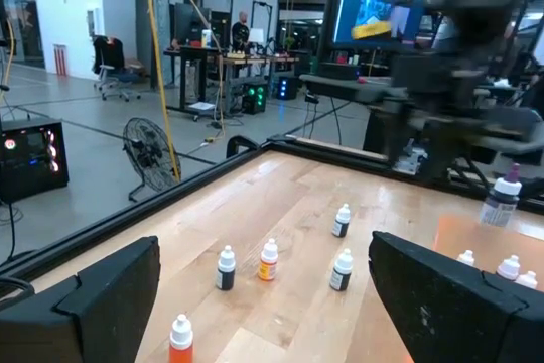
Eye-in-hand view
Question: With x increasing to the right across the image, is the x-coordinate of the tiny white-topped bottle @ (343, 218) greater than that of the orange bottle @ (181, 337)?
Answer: Yes

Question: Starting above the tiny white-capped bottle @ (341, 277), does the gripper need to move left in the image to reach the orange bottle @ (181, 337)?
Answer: Yes

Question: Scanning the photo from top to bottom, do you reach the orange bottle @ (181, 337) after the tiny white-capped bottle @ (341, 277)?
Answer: Yes

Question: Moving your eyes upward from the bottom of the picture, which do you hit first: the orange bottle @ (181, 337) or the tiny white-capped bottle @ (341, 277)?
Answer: The orange bottle

